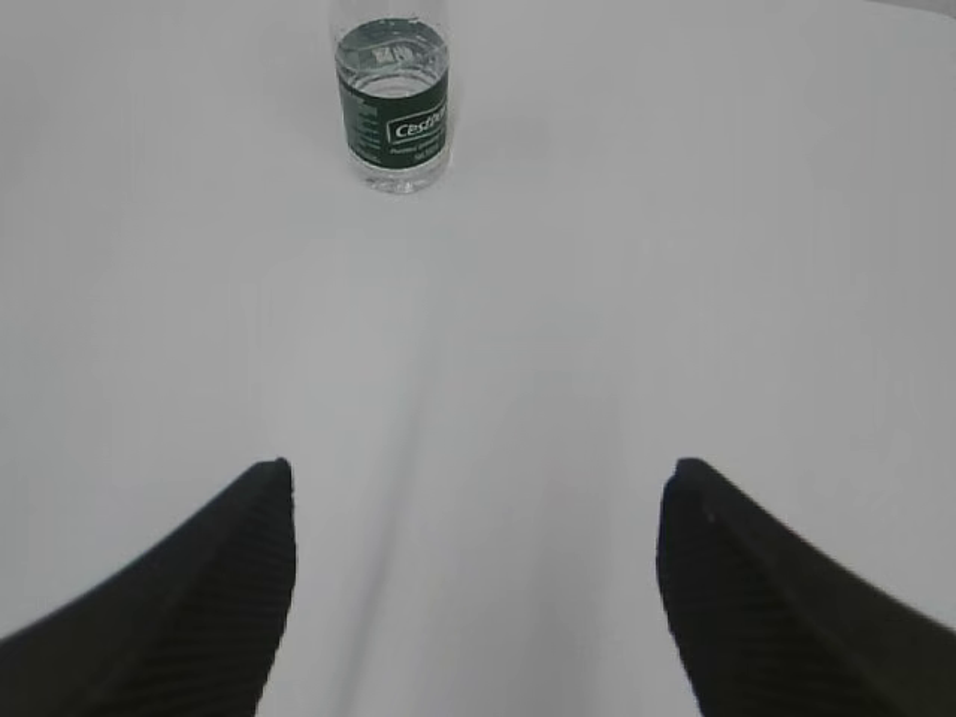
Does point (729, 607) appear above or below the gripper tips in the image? below
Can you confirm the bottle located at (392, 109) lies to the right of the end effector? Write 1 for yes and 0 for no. 0
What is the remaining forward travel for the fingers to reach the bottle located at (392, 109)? ~30.2 centimetres
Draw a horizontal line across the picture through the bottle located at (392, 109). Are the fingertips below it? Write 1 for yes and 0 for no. 1
